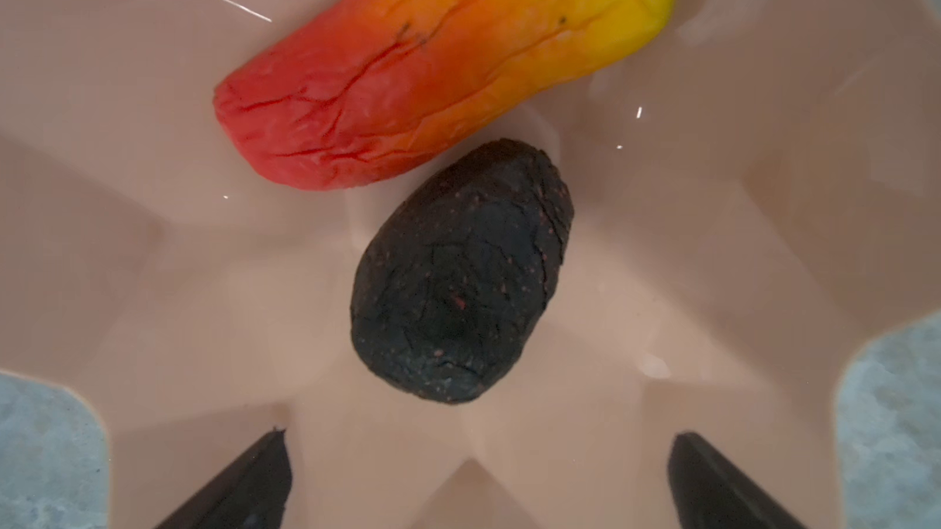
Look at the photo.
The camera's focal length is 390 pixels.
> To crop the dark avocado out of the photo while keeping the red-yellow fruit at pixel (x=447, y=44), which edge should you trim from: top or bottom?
bottom
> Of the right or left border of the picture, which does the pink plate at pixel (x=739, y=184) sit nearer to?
right
